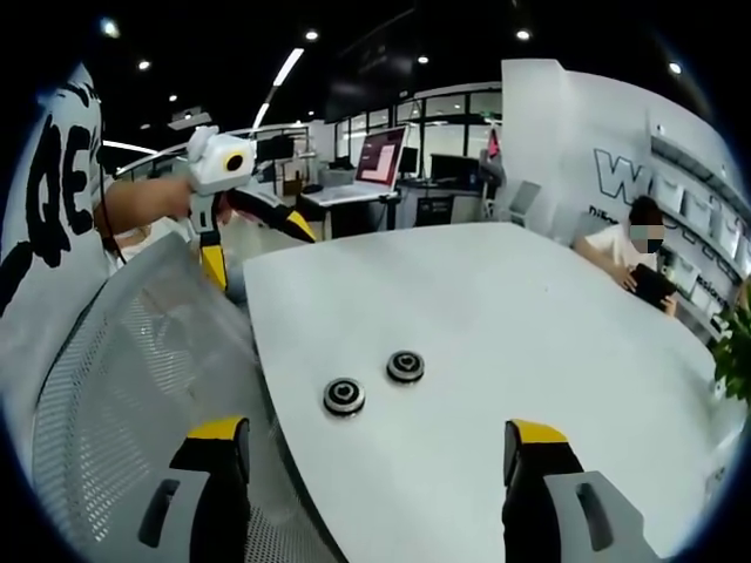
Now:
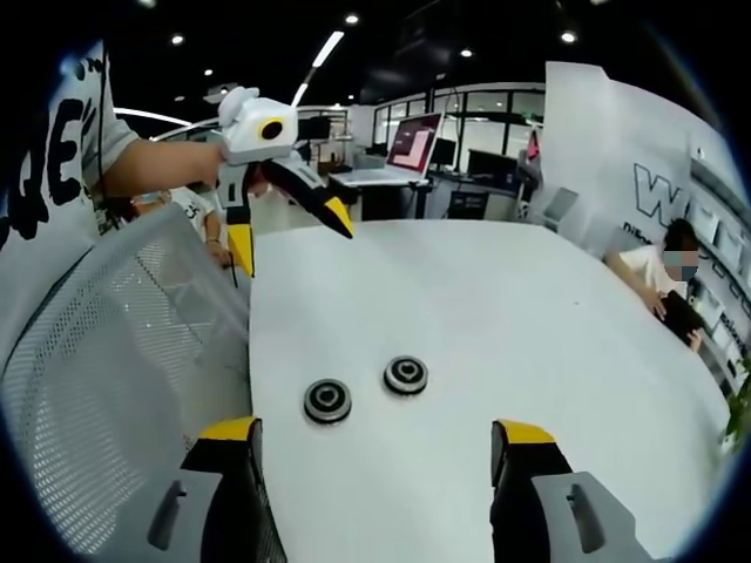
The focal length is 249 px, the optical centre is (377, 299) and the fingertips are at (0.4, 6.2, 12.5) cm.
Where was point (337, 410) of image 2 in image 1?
[353, 403]
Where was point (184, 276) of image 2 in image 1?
[191, 298]
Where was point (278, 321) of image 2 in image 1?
[282, 332]
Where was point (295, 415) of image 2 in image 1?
[315, 412]
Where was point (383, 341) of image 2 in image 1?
[379, 339]
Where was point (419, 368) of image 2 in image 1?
[416, 359]
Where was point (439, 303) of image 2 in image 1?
[423, 303]
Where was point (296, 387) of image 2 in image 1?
[314, 386]
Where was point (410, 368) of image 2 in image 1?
[408, 360]
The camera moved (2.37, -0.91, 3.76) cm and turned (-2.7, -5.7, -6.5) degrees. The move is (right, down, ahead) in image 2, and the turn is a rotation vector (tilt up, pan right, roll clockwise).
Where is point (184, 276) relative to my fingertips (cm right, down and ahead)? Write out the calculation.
Match in image 1: (191, 298)
Lens distortion: too large to triangulate
Estimated depth ≈ 22.5 cm
Right of the camera ≈ -22.4 cm
Down from the camera ≈ -2.7 cm
From the fingertips = (right, down, depth) − fingertips = (-22.4, -2.7, 22.5) − (0.4, 6.2, 12.5) = (-22.8, -8.9, 10.0) cm
Would closing now pinch that exact spot? no
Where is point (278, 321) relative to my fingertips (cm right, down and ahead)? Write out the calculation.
Match in image 1: (282, 332)
Lens distortion: small
With the camera's turn undone = (282, 332) rotated by (2.7, 5.7, 6.5) degrees = (307, 310)
Disparity in x = 307 − 278 = 29 px
Pixels from centre = 307 − 377 = -70 px
Depth = (focal length × move right − pixels from centre × move ahead) ÷ disparity = (249 × 2.37 − (-70) × 3.76) ÷ 29 = (590.13 − (-263.2)) ÷ 29 = 853.33 ÷ 29 = 29.4 cm
Right of the camera ≈ -12.4 cm
Down from the camera ≈ 2.8 cm
From the fingertips = (right, down, depth) − fingertips = (-12.4, 2.8, 29.4) − (0.4, 6.2, 12.5) = (-12.8, -3.4, 16.9) cm
Would closing now pinch that exact spot? no
